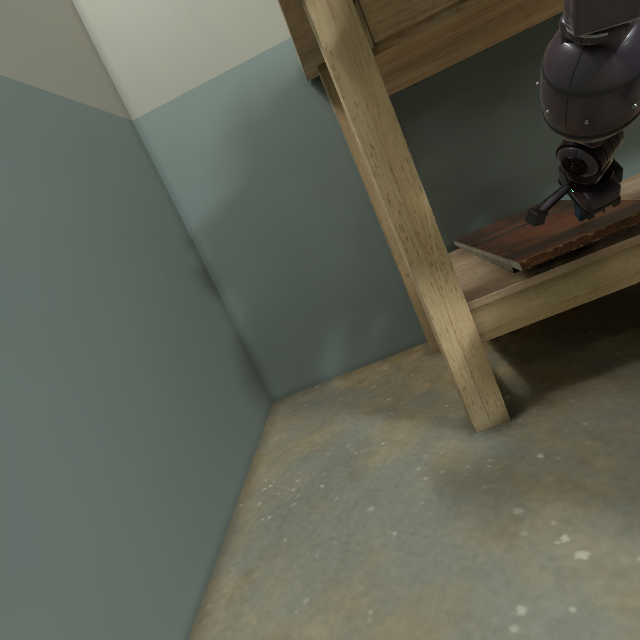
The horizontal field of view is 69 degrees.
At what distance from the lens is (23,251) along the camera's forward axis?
710 mm

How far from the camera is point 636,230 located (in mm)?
825

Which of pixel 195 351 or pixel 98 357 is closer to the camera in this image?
pixel 98 357

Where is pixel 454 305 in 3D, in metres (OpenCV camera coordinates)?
(0.241, -0.026, 0.836)

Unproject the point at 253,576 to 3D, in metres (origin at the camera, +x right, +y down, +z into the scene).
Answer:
(-0.113, 0.434, 0.789)

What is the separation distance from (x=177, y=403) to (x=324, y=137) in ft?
2.739

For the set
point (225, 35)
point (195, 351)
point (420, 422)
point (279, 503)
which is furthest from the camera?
point (225, 35)

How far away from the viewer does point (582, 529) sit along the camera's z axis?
0.605m

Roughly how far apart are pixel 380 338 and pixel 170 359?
688mm

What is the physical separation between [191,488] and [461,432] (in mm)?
535

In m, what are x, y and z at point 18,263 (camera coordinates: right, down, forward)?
(-0.447, -0.084, 0.690)

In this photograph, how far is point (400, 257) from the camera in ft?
4.216

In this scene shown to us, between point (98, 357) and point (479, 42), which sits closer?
point (98, 357)

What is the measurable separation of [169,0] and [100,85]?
0.982ft

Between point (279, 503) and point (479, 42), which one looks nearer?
point (279, 503)

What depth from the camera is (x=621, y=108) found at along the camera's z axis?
553mm

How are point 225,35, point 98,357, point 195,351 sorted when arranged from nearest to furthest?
1. point 98,357
2. point 195,351
3. point 225,35

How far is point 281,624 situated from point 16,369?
509 millimetres

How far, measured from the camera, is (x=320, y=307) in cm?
144.8

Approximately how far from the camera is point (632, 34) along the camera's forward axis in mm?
504

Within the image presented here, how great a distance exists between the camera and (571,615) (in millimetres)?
511

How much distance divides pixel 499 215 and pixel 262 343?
0.810 meters

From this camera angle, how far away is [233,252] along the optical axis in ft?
4.657
